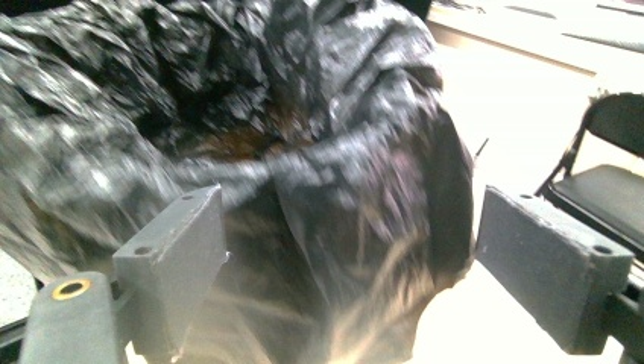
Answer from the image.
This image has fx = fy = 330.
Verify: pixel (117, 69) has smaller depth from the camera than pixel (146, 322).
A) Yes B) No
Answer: B
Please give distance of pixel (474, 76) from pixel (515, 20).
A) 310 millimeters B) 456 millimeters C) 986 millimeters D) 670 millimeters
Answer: A
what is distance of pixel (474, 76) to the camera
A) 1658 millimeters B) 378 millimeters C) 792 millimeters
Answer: A
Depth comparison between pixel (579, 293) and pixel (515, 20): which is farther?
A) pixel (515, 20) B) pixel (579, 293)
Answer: A
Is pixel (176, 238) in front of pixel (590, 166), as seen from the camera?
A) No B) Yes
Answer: B
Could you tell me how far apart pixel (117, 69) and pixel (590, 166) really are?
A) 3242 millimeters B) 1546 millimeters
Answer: B
